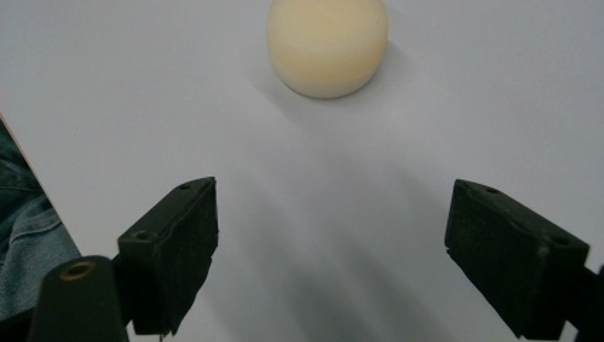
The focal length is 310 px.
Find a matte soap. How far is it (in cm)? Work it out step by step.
Pixel: (328, 43)
Opposite edges: (268, 49), (385, 49)
Span in pixels = 385 - 268 = 117 px
True span ≈ 5.9 cm
Depth = focal length · true span / span in pixels = 310 · 5.9 / 117 = 15.6 cm
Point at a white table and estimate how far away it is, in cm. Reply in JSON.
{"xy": [499, 107], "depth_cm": 16.7}
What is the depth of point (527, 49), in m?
0.185
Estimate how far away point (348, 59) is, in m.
0.148
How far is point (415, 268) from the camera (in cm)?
13.4
